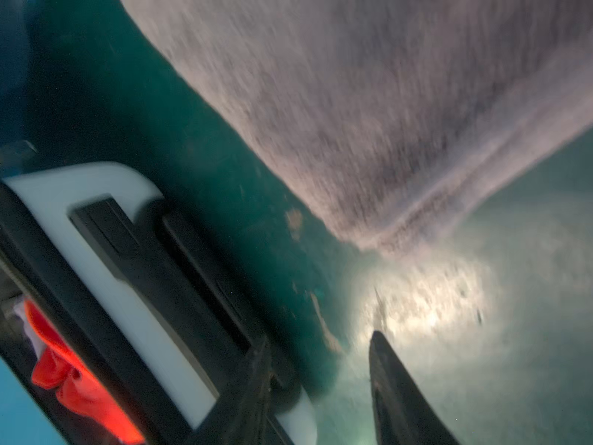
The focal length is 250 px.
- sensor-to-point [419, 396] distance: 2.6 inches.
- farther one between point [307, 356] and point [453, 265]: Point [307, 356].
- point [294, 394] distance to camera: 8.5 inches.
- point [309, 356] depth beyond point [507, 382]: 3.2 inches.
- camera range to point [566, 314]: 4.6 inches.
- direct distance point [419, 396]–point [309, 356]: 7.0 inches.
